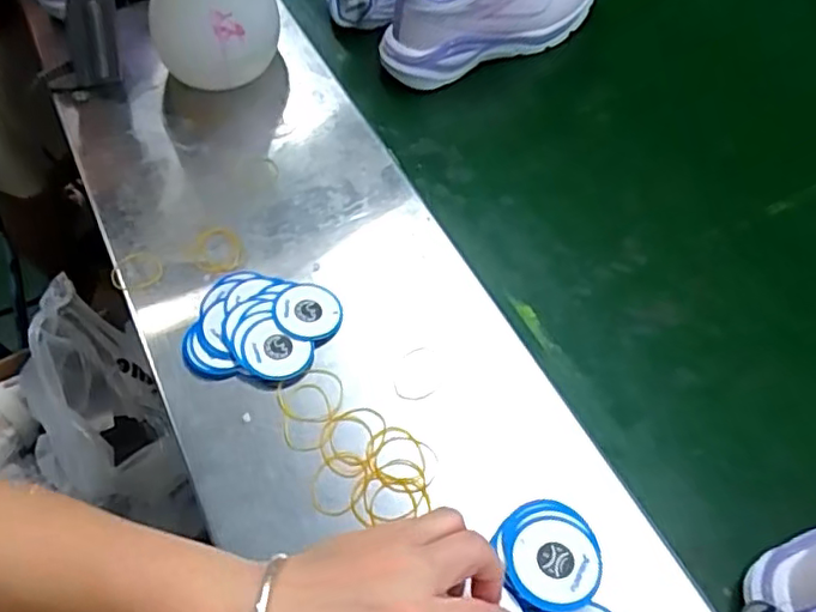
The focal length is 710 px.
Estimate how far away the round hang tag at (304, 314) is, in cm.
50.5
